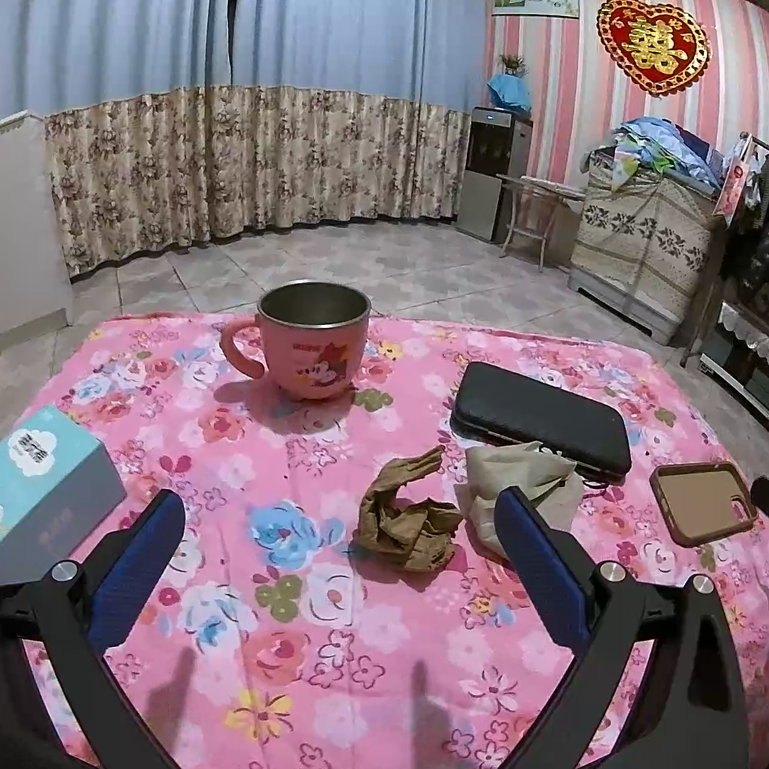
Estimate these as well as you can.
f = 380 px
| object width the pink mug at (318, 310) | 10.0 cm. |
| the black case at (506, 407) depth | 26.7 cm. |
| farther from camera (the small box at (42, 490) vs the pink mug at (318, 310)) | The pink mug. |
